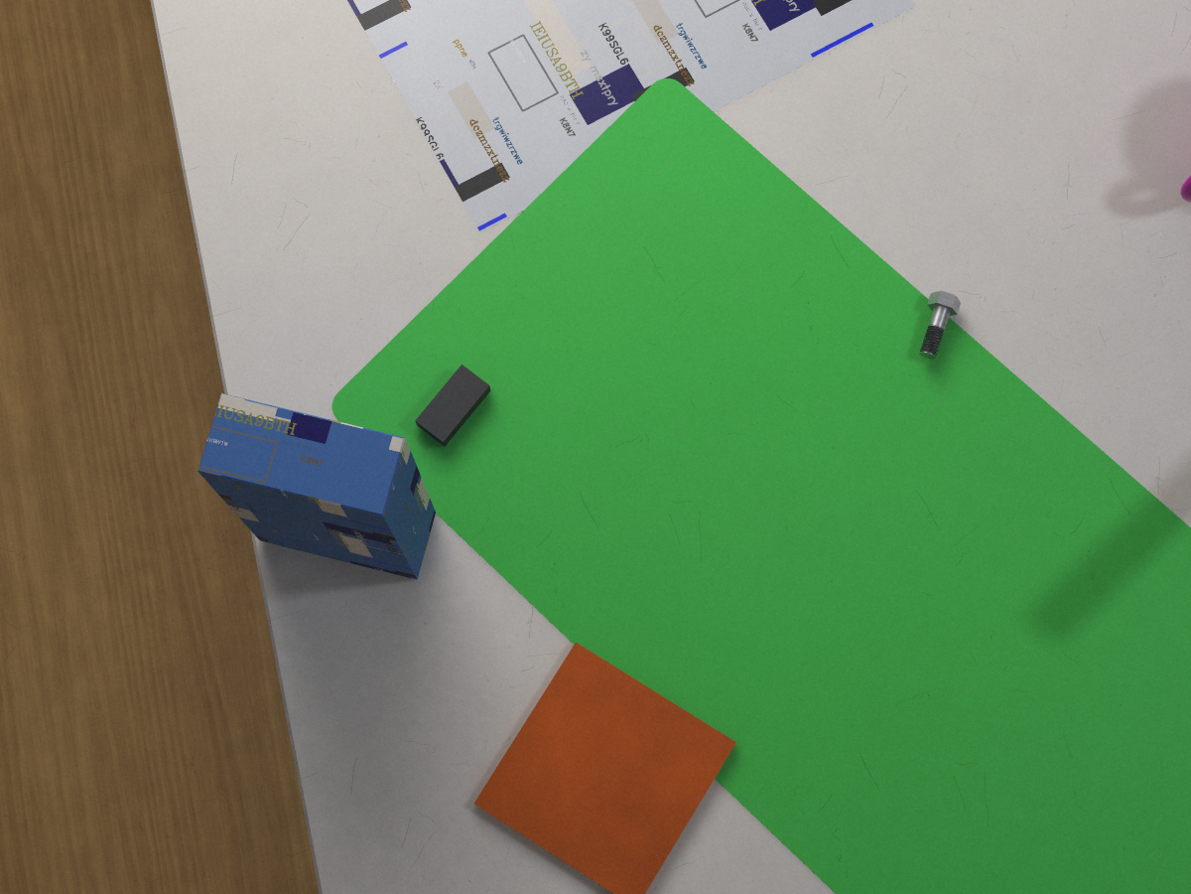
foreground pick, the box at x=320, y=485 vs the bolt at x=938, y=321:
The box
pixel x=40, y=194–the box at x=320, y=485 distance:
115.6 centimetres
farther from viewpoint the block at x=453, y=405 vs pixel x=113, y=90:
Pixel x=113, y=90
